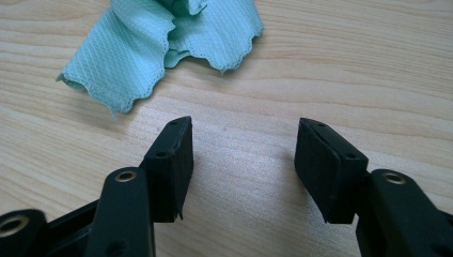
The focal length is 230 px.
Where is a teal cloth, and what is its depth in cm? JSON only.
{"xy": [149, 32], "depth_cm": 12.5}
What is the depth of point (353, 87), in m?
0.132
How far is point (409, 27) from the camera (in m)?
0.159
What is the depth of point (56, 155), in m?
0.110
